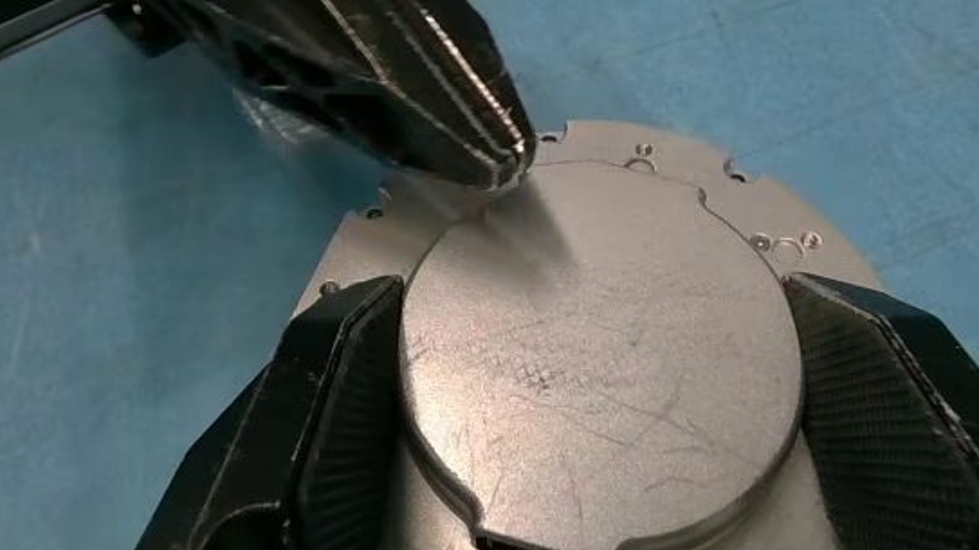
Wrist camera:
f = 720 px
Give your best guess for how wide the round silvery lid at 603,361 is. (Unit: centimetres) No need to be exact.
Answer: 5 cm
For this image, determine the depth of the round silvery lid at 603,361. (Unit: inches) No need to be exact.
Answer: 4 in
